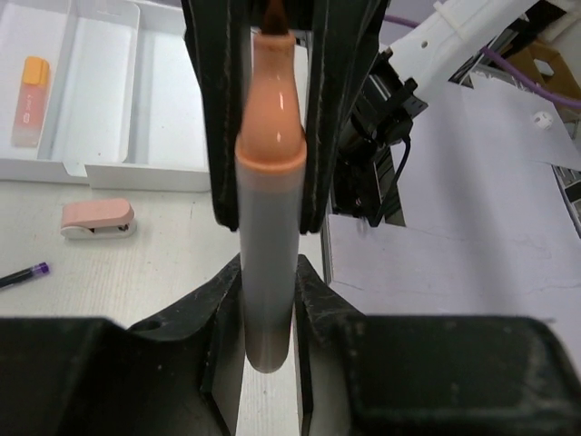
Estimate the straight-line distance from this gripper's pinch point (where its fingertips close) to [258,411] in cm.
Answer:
24.1

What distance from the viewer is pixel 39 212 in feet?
1.139

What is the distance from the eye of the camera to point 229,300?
0.101 m

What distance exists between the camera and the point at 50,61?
0.426 meters

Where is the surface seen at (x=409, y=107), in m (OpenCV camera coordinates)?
(0.140, -0.126, 0.395)

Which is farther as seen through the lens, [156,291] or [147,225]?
[147,225]

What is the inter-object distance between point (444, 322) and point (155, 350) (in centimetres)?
3.7

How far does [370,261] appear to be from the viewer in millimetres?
446

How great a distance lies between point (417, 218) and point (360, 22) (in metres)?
0.477

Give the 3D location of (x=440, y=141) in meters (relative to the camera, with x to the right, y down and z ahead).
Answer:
(0.270, -0.138, 0.610)

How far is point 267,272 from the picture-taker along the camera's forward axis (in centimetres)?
9.2

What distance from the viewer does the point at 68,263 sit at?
33.4 centimetres

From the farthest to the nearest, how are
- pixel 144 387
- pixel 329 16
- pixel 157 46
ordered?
pixel 157 46
pixel 329 16
pixel 144 387

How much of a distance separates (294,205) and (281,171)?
1.1 centimetres

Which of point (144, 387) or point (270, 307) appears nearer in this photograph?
point (144, 387)

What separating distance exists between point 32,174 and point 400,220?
44.2 cm

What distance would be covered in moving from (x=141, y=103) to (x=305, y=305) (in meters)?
0.434

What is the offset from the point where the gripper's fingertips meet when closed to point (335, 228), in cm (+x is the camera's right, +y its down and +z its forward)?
(7.1, -0.8, 30.1)

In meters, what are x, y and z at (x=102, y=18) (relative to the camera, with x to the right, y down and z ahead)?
(-0.247, -0.276, 0.480)

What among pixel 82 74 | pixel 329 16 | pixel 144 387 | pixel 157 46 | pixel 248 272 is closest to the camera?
pixel 144 387

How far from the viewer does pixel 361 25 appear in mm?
72

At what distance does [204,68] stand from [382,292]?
40.2cm

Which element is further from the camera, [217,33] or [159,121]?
[159,121]

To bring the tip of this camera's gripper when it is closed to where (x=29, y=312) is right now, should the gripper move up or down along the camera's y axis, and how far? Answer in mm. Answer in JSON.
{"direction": "down", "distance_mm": 63}

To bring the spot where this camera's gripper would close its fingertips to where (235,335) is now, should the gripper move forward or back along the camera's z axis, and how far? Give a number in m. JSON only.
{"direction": "back", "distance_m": 0.035}

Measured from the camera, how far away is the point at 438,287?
0.466 metres

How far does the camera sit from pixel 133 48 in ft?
1.548
